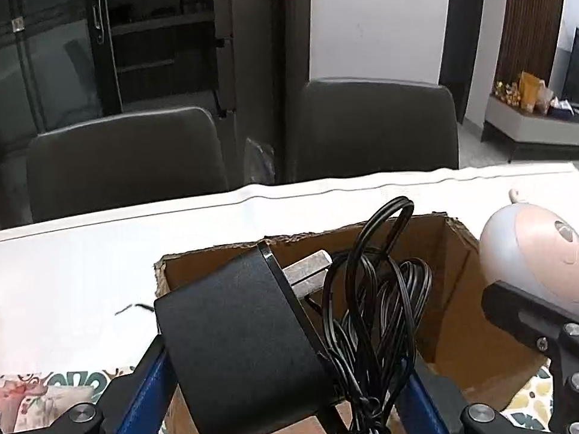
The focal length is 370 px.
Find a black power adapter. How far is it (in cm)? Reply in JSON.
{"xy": [243, 346], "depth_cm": 9.6}
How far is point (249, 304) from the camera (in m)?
0.103
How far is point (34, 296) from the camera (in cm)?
40.3
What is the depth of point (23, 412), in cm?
22.8
